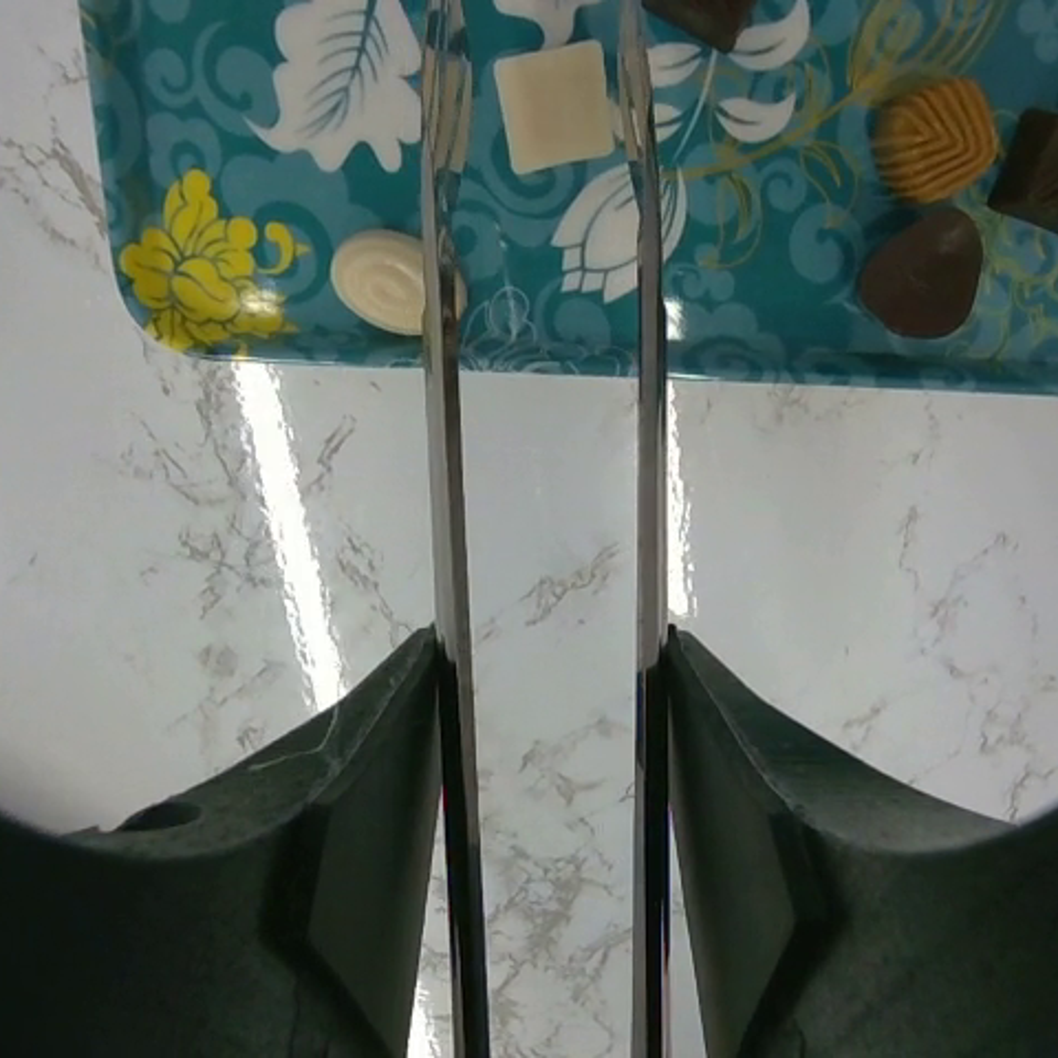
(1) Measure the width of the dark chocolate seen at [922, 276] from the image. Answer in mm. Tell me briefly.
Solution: The dark chocolate seen at [922, 276] has a width of 33 mm.
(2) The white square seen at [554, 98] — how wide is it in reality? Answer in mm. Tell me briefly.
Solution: To grasp the white square seen at [554, 98], the gripper must open about 26 mm.
